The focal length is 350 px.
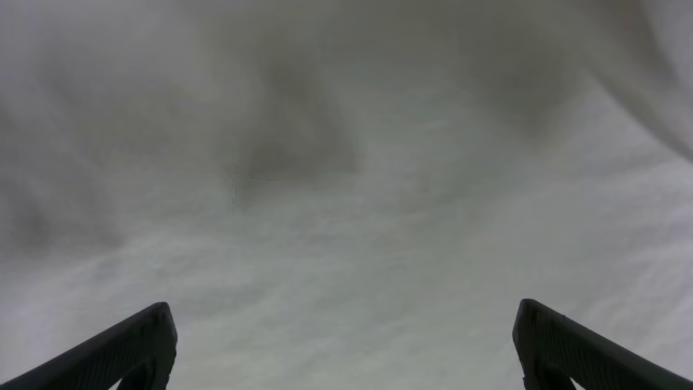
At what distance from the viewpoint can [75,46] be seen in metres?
0.105

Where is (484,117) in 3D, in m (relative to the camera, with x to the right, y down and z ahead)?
(0.054, -0.031, 0.138)

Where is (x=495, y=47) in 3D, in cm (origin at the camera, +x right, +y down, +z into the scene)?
(5.6, -5.7, 13.3)

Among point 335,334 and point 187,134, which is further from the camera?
point 335,334

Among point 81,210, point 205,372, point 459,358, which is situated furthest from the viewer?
point 459,358

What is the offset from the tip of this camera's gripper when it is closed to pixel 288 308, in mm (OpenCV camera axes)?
(-22, 10, 42)

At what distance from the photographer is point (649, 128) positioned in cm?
15.4

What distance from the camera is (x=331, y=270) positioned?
138 millimetres

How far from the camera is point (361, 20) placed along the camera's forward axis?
0.121m

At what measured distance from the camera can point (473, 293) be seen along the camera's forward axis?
0.501ft

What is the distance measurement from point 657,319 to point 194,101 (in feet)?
0.784

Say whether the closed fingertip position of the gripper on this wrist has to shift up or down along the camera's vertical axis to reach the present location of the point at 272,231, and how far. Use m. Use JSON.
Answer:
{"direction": "up", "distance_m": 0.021}

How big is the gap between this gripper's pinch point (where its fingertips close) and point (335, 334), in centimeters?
5.3

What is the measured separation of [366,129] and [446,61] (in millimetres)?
39

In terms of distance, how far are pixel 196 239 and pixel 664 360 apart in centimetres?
24.2

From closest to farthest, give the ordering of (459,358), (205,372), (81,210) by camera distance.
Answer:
(81,210)
(205,372)
(459,358)

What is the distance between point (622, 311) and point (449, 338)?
93 mm

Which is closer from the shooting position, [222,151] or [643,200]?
[222,151]

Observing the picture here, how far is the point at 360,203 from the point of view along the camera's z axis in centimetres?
13.5

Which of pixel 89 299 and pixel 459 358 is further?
pixel 459 358

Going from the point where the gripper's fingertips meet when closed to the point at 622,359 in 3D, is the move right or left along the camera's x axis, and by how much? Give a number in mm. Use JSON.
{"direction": "right", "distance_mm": 50}

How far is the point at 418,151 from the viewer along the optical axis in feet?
0.443

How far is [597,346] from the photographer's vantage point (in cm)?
6.7

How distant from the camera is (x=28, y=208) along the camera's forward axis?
0.112 meters

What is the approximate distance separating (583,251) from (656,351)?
82mm

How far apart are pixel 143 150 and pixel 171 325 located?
5.8 cm

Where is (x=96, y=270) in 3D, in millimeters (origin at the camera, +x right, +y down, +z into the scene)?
(-86, 25, 120)
